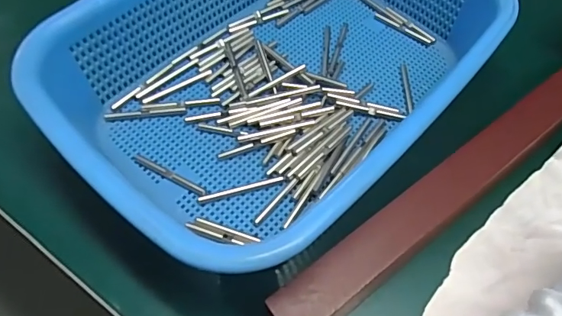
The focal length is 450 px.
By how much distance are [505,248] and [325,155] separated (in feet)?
0.416

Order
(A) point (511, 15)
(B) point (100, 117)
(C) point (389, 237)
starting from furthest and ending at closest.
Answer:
(B) point (100, 117), (A) point (511, 15), (C) point (389, 237)

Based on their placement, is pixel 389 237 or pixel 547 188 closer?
pixel 389 237

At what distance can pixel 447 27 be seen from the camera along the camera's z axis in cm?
34.7

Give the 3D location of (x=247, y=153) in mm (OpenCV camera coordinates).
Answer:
(-22, -4, 308)

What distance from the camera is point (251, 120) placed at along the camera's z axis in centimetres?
31.3

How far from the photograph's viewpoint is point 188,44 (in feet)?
1.154

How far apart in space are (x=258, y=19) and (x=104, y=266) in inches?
8.46

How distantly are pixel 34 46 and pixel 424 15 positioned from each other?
0.277m

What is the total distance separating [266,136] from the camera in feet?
1.007

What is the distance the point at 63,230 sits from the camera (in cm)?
28.5

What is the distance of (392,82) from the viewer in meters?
0.337

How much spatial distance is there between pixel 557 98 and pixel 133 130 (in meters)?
0.290

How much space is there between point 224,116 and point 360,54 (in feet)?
0.392

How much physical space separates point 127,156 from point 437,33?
25.4 centimetres

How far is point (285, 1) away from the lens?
379 millimetres

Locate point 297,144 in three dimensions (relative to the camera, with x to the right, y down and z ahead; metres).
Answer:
(0.012, -0.010, 0.304)

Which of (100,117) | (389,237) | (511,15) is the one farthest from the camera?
(100,117)

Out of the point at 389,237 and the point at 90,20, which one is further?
the point at 90,20

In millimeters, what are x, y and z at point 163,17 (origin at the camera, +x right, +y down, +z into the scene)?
(-82, -101, 325)

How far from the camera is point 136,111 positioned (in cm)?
32.5

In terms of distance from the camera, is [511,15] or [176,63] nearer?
[511,15]

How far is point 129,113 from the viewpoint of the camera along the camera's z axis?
325 millimetres
